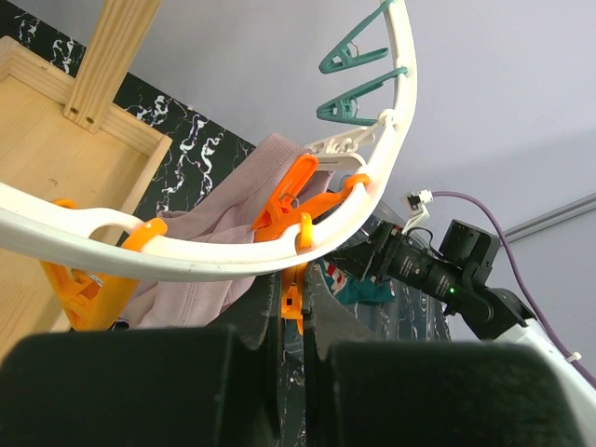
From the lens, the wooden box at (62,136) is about 50.2 cm away.
